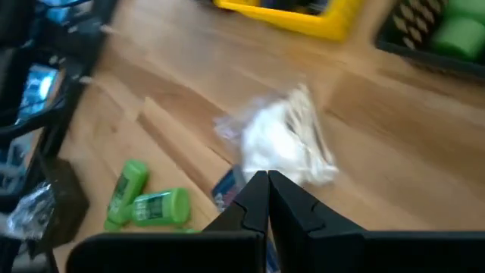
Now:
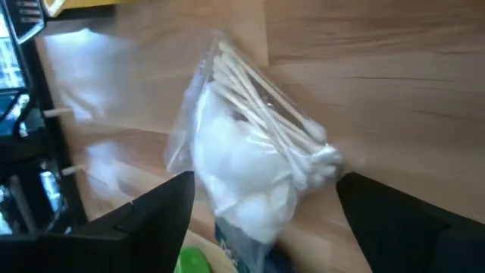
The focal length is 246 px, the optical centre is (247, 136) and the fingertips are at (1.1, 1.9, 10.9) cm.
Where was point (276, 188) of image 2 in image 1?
[292, 173]
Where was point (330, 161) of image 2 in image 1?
[330, 173]
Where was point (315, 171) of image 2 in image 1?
[321, 174]
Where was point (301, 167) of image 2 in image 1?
[317, 169]
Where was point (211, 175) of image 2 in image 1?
[255, 151]
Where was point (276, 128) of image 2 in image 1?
[310, 144]
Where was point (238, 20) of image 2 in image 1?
[319, 77]
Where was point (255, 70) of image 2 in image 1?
[315, 111]
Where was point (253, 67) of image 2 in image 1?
[314, 108]
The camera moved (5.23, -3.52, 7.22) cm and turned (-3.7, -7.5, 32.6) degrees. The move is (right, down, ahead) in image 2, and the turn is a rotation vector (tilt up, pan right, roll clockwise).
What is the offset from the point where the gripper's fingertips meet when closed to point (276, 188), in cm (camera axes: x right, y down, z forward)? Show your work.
Same point in image 1: (292, 173)
Lens distortion: small
With the camera's turn undone = (292, 173) rotated by (3.7, 7.5, -32.6) degrees = (333, 119)
Shift in y = 119 − 188 = -69 px
Pixels from centre = 119 − 136 = -17 px
Depth = (focal length × move down − pixels from centre × move ahead) / shift = (246 × (-3.52) − (-17) × 7.22) / (-69) = (-865.92 − (-122.74)) / (-69) = -743.18 / (-69) = 10.8 cm
Right of the camera = (x − centre x) × depth / focal length = (276 − 247) × 10.8 / 246 = 1.3 cm
Down from the camera = (y − centre y) × depth / focal length = (188 − 136) × 10.8 / 246 = 2.3 cm
Offset = (right, down, depth) − fingertips = (1.3, 2.3, 10.8) − (1.1, 1.9, 10.9) = (0.2, 0.4, -0.1) cm
Between the fingers? yes
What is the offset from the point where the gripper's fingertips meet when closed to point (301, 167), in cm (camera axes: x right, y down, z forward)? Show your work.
Same point in image 1: (317, 169)
Lens distortion: small
With the camera's turn undone = (317, 169) rotated by (3.7, 7.5, -32.6) degrees = (354, 101)
Shift in y = 101 − 167 = -66 px
Pixels from centre = 101 − 136 = -35 px
Depth = (focal length × move down − pixels from centre × move ahead) / shift = (246 × (-3.52) − (-35) × 7.22) / (-66) = (-865.92 − (-252.7)) / (-66) = -613.22 / (-66) = 9.3 cm
Right of the camera = (x − centre x) × depth / focal length = (301 − 247) × 9.3 / 246 = 2.0 cm
Down from the camera = (y − centre y) × depth / focal length = (167 − 136) × 9.3 / 246 = 1.2 cm
Offset = (right, down, depth) − fingertips = (2.0, 1.2, 9.3) − (1.1, 1.9, 10.9) = (0.9, -0.7, -1.6) cm
Between the fingers? maybe
